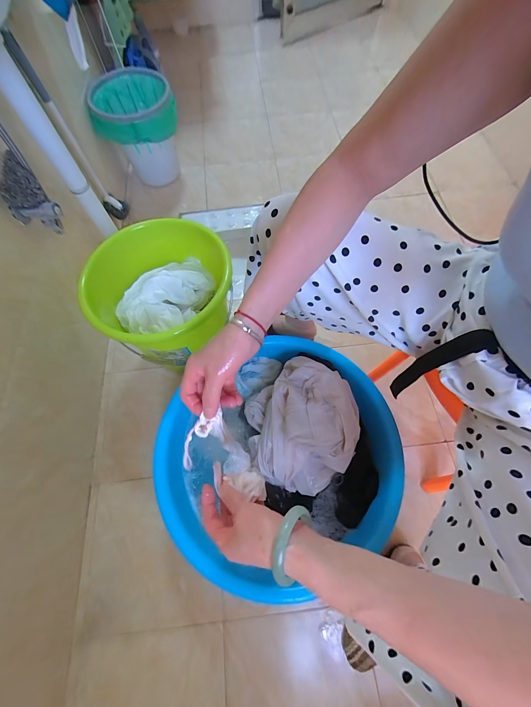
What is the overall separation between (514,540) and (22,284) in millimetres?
863

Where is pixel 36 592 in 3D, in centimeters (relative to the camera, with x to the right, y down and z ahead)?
(-46.5, 48.7, 56.5)

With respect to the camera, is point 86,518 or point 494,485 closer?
point 494,485

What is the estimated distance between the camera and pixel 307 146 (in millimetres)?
1216

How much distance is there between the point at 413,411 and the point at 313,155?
3.658ft

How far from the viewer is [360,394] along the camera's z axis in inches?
25.08

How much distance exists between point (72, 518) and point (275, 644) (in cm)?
51.9

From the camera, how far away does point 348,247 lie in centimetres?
39.4

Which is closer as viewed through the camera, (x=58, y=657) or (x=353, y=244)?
(x=353, y=244)

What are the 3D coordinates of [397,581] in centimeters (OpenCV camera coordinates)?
(10.5, 18.1, 22.1)

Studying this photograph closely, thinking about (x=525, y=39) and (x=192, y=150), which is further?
(x=192, y=150)

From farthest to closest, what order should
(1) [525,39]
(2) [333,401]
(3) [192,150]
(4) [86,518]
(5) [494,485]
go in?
(3) [192,150] → (4) [86,518] → (2) [333,401] → (5) [494,485] → (1) [525,39]

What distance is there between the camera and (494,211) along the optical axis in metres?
1.14

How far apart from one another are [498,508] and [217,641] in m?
0.61

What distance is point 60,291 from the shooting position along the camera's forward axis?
671 mm

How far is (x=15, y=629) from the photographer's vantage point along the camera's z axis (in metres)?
0.53

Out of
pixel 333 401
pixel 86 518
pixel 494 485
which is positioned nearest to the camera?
pixel 494 485

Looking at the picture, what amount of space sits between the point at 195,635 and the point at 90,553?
0.30 metres

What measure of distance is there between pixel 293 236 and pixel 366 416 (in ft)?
1.52

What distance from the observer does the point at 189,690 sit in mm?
545

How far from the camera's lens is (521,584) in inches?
9.95

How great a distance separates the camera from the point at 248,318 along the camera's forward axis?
31.2cm

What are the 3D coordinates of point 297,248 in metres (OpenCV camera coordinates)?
(0.036, -0.118, 0.314)
